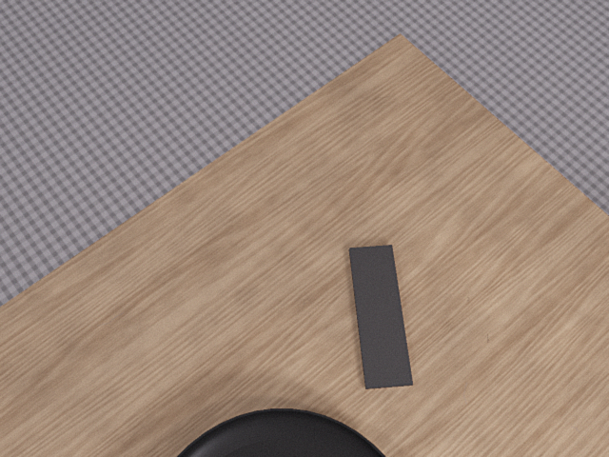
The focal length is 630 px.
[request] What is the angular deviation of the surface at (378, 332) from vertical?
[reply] About 90°.
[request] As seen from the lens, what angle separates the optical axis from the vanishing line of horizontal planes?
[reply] About 65°.
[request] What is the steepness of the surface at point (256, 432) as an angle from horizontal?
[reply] About 26°.
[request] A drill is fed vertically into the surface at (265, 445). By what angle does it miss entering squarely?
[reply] About 1°.
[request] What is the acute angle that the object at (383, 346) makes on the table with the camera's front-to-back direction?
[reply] About 5°.
